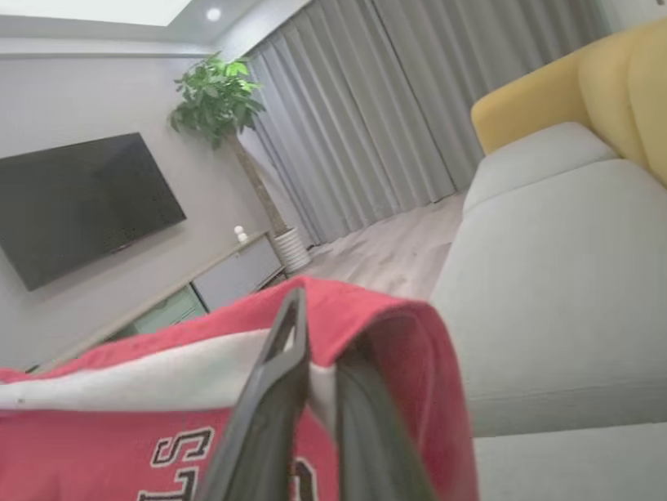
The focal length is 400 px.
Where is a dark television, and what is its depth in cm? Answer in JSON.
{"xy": [68, 201], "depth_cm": 242.2}
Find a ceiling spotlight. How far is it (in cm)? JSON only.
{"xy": [212, 15], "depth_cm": 362.6}
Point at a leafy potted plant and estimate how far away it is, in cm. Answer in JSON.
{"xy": [215, 100], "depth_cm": 335.7}
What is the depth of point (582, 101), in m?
2.24
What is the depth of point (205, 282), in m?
2.72
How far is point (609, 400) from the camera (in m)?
0.51
